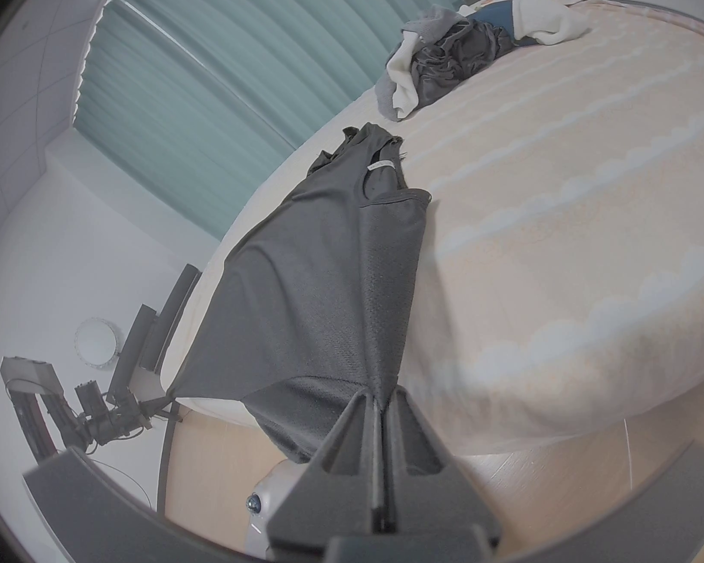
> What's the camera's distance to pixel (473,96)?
22.4 cm.
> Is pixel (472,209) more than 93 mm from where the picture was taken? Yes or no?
Yes.
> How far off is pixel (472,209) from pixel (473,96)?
23.7 cm.
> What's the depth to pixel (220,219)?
232.3 cm.
